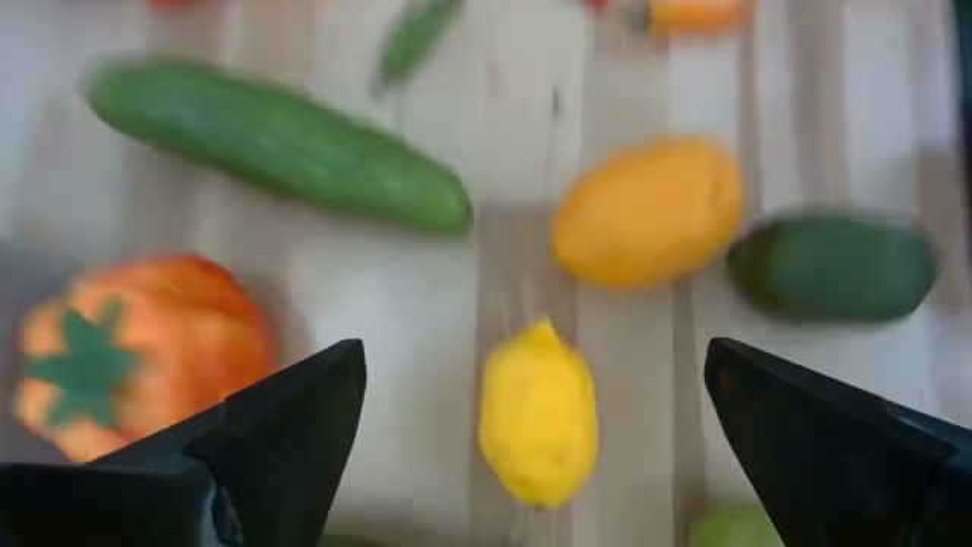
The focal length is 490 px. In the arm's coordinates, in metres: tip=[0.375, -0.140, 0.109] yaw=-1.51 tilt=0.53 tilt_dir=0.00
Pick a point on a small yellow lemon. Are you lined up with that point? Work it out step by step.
Small yellow lemon: pixel (539, 411)
Where the gripper would land: (513, 365)
Offset right in the image ~ 0.009 m
Offset up in the image ~ -0.016 m
Image right, in the arm's axes = (cos(yaw), sin(yaw)) = (cos(-1.51), sin(-1.51)) = (0.061, -0.998)
Image up, in the arm's axes = (-sin(yaw), cos(yaw)) = (0.998, 0.061)
Move = offset right * image right + offset up * image up = 0.009 * (0.061, -0.998) + (-0.016) * (0.998, 0.061) = (-0.015, -0.010) m
New position = tip + move = (0.375, -0.140) + (-0.015, -0.010) = (0.360, -0.150) m
Length of the move = sqrt((-0.015)**2 + (-0.010)**2) = 0.018 m
Lined up (within 0.02 m)? 0.018 < 0.02, so yes
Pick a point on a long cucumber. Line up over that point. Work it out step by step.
Long cucumber: pixel (275, 140)
Where the gripper would land: (513, 365)
Offset right in the image ~ -0.094 m
Offset up in the image ~ 0.089 m
Image right, in the arm's axes = (cos(yaw), sin(yaw)) = (cos(-1.51), sin(-1.51)) = (0.061, -0.998)
Image up, in the arm's axes = (-sin(yaw), cos(yaw)) = (0.998, 0.061)
Move = offset right * image right + offset up * image up = -0.094 * (0.061, -0.998) + 0.089 * (0.998, 0.061) = (0.083, 0.099) m
New position = tip + move = (0.375, -0.140) + (0.083, 0.099) = (0.458, -0.041) m
Length of the move = sqrt(0.083**2 + 0.099**2) = 0.129 m
Lined up already (within 0.02 m)? 0.129 >= 0.02, so no
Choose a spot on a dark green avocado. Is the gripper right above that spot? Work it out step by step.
Dark green avocado: pixel (834, 265)
Where the gripper would land: (513, 365)
Offset right in the image ~ 0.123 m
Offset up in the image ~ 0.037 m
Image right, in the arm's axes = (cos(yaw), sin(yaw)) = (cos(-1.51), sin(-1.51)) = (0.061, -0.998)
Image up, in the arm's axes = (-sin(yaw), cos(yaw)) = (0.998, 0.061)
Move = offset right * image right + offset up * image up = 0.123 * (0.061, -0.998) + 0.037 * (0.998, 0.061) = (0.044, -0.120) m
New position = tip + move = (0.375, -0.140) + (0.044, -0.120) = (0.419, -0.260) m
Length of the move = sqrt(0.044**2 + (-0.120)**2) = 0.128 m
Lined up (within 0.02 m)? 0.128 >= 0.02, so no
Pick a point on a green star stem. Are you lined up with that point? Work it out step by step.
Green star stem: pixel (87, 368)
Where the gripper would land: (513, 365)
Offset right in the image ~ -0.141 m
Offset up in the image ~ -0.001 m
Image right, in the arm's axes = (cos(yaw), sin(yaw)) = (cos(-1.51), sin(-1.51)) = (0.061, -0.998)
Image up, in the arm's axes = (-sin(yaw), cos(yaw)) = (0.998, 0.061)
Move = offset right * image right + offset up * image up = -0.141 * (0.061, -0.998) + (-0.001) * (0.998, 0.061) = (-0.010, 0.141) m
New position = tip + move = (0.375, -0.140) + (-0.010, 0.141) = (0.365, 0.001) m
Length of the move = sqrt((-0.010)**2 + 0.141**2) = 0.141 m
Lined up (within 0.02 m)? 0.141 >= 0.02, so no
